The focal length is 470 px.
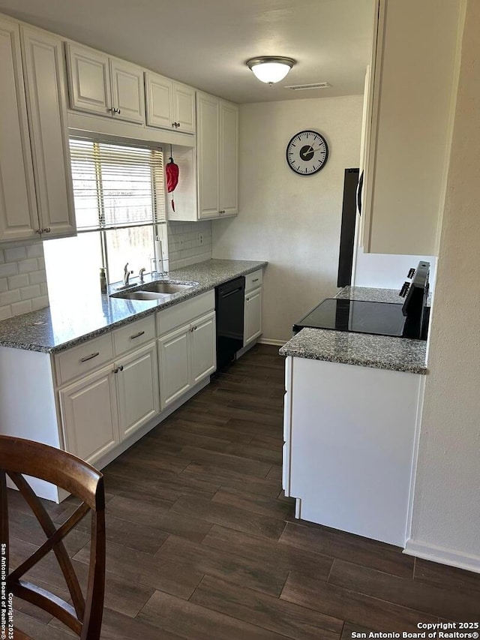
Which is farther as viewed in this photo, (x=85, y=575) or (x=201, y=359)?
(x=201, y=359)

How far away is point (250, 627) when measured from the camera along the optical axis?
5.93 feet

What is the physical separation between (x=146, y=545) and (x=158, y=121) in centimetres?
280

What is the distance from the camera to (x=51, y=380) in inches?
92.4

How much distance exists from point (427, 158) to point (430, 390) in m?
0.95

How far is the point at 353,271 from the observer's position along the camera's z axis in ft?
12.1

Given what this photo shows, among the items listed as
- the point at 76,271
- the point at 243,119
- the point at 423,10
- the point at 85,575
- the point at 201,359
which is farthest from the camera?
the point at 243,119

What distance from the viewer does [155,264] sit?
415 centimetres

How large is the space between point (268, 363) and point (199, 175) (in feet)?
6.08

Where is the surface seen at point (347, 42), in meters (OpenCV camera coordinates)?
(0.62, -1.60, 2.74)

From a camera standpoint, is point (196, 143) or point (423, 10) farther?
point (196, 143)

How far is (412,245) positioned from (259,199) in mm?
3062

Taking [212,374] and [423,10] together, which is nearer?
[423,10]

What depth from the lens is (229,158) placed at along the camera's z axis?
15.1 feet

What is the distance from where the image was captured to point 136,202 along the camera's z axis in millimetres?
3863

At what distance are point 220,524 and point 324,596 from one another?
628 millimetres

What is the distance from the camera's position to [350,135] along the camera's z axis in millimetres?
4344

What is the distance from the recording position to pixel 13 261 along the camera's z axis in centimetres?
276

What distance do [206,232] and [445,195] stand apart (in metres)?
3.42

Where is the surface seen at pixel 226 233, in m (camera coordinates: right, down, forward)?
(-0.15, -0.92, 5.06)

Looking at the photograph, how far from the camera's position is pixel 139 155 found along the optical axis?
12.5ft

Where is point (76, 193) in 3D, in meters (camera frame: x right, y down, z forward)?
(-1.10, -0.86, 3.20)

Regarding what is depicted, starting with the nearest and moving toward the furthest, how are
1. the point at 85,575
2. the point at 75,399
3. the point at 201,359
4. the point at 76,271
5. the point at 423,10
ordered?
the point at 423,10 → the point at 85,575 → the point at 75,399 → the point at 76,271 → the point at 201,359
